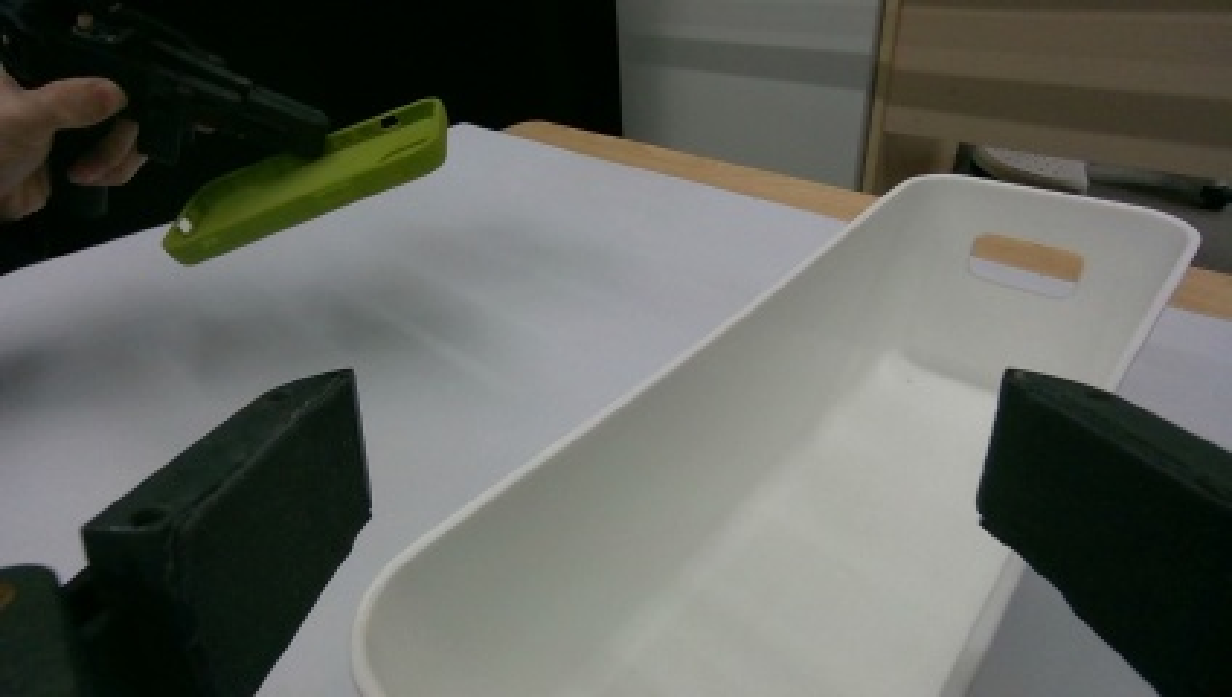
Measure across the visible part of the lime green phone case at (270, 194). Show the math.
Real size ≈ 15.6 cm
Endpoints: (165, 236), (447, 126)
Apparent size = √((447 − 165)² + (236 − 126)²) = 303 px
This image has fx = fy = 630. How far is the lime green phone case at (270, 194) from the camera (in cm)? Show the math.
Depth = focal length × real size / apparent size = 630 × 15.6 / 303 = 32.4 cm
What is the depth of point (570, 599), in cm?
18.2
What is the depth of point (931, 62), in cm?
131.5
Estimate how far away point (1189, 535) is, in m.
0.064
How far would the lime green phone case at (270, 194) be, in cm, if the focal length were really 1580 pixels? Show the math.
Depth = focal length × real size / apparent size = 1580 × 15.6 / 303 = 81.3 cm
